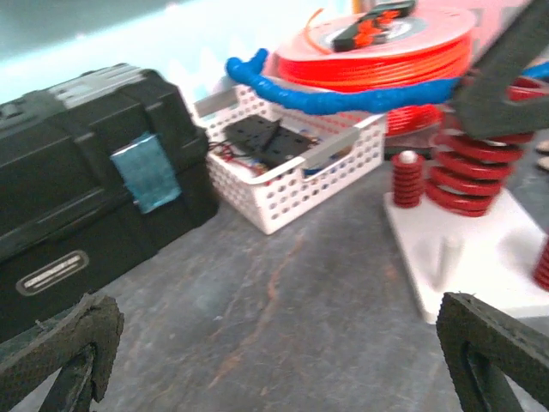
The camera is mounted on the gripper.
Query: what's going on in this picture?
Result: a gripper is over a dark grey countertop with a black case, a white basket of odds and ends, a spool of orange-red line and some red coils on a white base.
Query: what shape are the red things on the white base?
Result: coiled, like springs
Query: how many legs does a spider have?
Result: eight
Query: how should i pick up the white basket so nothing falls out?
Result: hold both sides and keep it level
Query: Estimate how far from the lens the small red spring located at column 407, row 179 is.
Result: 13.3 inches
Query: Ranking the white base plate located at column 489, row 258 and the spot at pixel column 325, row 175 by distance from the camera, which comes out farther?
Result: the spot at pixel column 325, row 175
